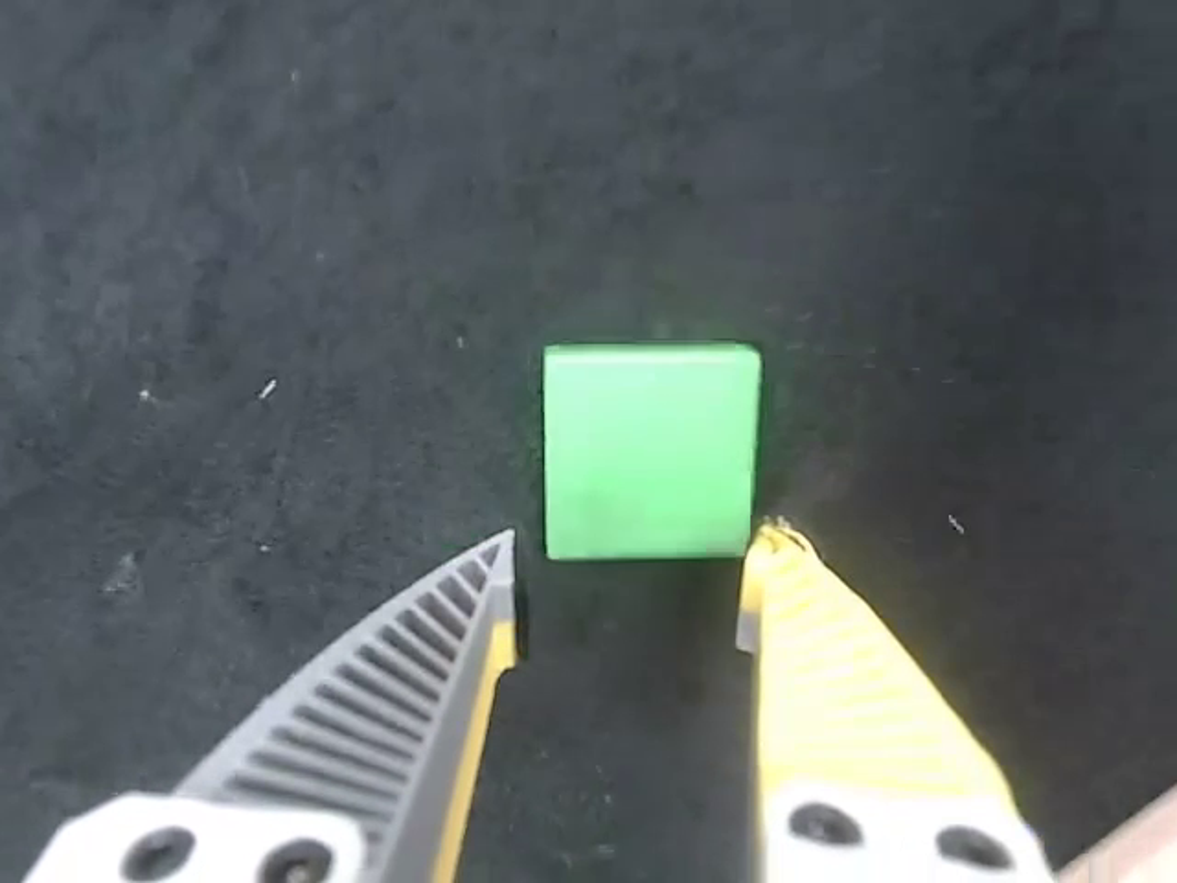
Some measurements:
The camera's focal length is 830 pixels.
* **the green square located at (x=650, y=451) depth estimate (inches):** 5
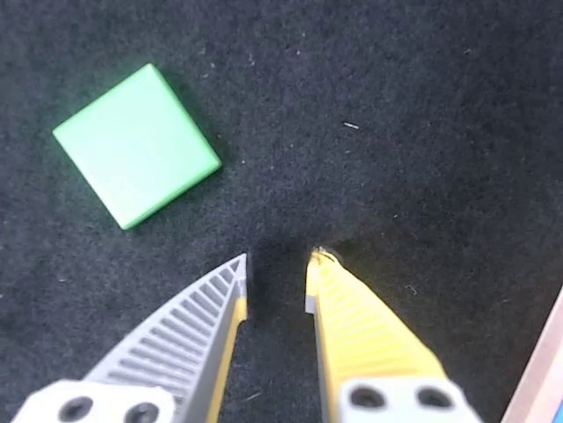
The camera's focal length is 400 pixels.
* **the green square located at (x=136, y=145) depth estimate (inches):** 4
